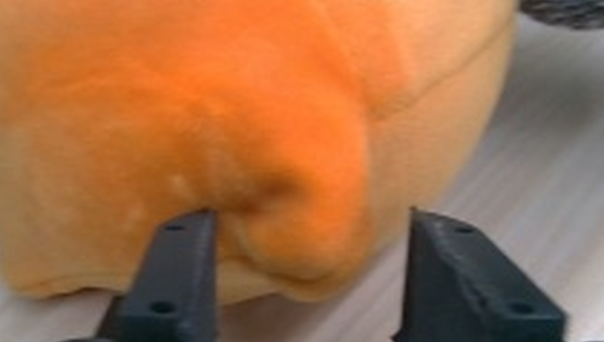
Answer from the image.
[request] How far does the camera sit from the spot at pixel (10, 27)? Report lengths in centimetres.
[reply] about 12.2 centimetres
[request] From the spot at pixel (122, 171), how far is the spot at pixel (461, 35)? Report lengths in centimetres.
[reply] about 7.5 centimetres
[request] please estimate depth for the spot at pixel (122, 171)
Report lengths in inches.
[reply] about 5.0 inches
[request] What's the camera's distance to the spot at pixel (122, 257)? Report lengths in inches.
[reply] about 5.1 inches
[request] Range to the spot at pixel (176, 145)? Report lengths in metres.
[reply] about 0.122 metres
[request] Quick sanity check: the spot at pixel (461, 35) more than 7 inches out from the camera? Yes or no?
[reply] no
